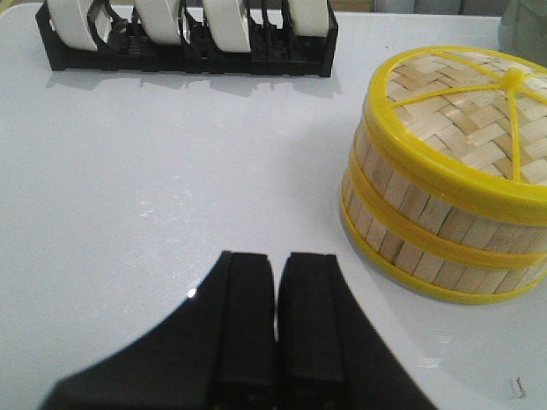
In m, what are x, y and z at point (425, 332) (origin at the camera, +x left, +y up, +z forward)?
(-0.130, -0.109, 0.378)

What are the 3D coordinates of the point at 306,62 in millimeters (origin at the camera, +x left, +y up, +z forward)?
(-48, 211, 633)

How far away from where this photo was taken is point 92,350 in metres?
0.347

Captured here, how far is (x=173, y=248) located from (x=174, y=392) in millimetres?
360

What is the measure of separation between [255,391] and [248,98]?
1.836 ft

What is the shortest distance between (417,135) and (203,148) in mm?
274

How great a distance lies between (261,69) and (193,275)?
360 millimetres

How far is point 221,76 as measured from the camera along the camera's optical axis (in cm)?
63.3

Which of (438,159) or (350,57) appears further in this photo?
(350,57)

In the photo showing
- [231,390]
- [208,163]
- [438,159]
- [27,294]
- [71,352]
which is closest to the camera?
[231,390]

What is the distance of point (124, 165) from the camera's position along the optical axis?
1.606 feet

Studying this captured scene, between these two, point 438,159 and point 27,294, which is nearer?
point 438,159

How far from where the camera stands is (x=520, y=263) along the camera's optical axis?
0.355m

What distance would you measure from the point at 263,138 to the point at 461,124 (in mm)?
264

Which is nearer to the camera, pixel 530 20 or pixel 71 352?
pixel 71 352

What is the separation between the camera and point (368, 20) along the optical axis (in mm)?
793

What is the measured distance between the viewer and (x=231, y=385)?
2.90 inches

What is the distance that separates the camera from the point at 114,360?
7.1 centimetres

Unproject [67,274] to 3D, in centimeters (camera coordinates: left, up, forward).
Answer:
(18.2, -6.1, 39.0)

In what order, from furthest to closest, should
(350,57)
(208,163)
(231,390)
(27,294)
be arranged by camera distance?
(350,57), (208,163), (27,294), (231,390)

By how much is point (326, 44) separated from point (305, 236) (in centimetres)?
32.5

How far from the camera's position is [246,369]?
0.248 ft

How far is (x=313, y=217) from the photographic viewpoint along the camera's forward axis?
1.505ft
